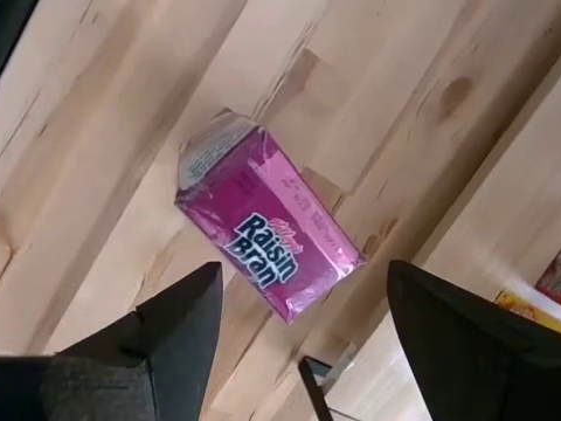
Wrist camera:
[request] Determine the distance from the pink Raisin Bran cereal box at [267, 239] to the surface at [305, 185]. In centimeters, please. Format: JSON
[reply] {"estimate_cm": 2.5}
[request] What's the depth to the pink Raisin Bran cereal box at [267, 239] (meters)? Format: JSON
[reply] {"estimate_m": 0.140}
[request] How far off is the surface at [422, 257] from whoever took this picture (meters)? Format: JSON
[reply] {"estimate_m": 0.265}
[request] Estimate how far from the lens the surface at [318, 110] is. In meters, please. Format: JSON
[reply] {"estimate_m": 0.261}
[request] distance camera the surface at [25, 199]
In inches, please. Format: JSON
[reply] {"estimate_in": 9.4}
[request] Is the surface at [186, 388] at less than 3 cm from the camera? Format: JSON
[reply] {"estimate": false}
